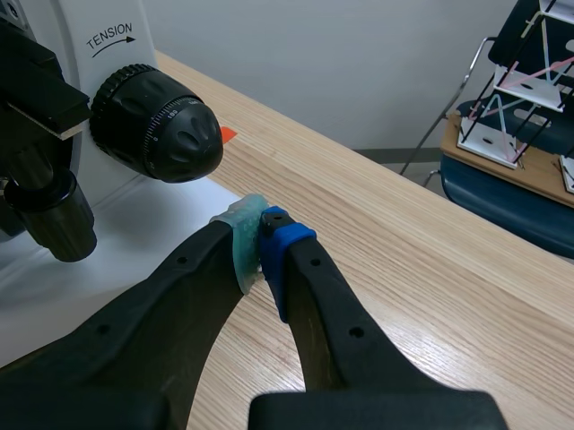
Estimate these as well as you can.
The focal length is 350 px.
The picture puts the surface at x=526, y=96 at a depth of 78.6 cm.
Seen from the camera, the surface at x=112, y=209 lies at a depth of 22.2 cm.
In this photo, of the surface at x=295, y=44 and the surface at x=175, y=151, the more distant one is the surface at x=295, y=44.
The surface at x=333, y=64 has a depth from the camera of 106.6 cm.
Along the camera's viewing axis, the surface at x=342, y=27 is 96.9 cm out.
The z-distance from the camera to the surface at x=389, y=27 is 98.9 cm.
The distance of the surface at x=112, y=209 from the surface at x=295, y=44 is about 90.5 cm.
The segment joining the surface at x=526, y=96 and the surface at x=389, y=27 has a length of 42.0 cm.
